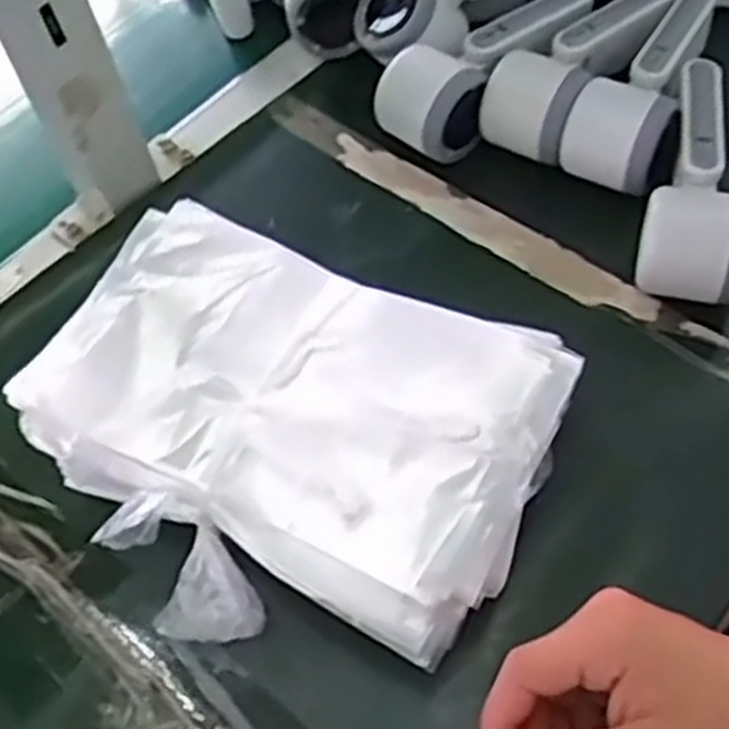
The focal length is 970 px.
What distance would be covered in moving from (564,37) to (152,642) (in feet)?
1.391

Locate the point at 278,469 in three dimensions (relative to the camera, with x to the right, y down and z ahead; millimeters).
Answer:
(-38, 47, 433)

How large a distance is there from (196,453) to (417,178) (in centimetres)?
24.8

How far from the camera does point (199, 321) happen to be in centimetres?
48.5

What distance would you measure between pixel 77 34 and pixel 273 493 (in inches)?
10.36

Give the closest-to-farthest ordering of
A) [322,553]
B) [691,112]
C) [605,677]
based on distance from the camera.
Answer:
[605,677], [322,553], [691,112]

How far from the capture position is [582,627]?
1.245 ft

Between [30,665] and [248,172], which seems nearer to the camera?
[30,665]

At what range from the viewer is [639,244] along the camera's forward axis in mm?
536

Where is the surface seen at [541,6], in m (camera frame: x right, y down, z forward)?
(0.115, -0.232, 0.625)

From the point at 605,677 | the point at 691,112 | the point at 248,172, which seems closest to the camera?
the point at 605,677

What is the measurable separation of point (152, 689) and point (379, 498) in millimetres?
136

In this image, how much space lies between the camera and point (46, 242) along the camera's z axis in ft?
1.975

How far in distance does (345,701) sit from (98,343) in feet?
0.667

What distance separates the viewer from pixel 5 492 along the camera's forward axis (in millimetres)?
500

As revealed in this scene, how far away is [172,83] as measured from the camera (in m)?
0.833

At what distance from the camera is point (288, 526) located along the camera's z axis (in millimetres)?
425

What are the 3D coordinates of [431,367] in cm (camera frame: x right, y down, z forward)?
(3.2, 0.1, 46.2)

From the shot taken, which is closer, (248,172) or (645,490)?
(645,490)

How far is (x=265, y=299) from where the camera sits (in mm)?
490

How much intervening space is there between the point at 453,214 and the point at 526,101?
82 millimetres

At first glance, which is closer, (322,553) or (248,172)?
(322,553)

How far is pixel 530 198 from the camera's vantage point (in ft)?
1.912
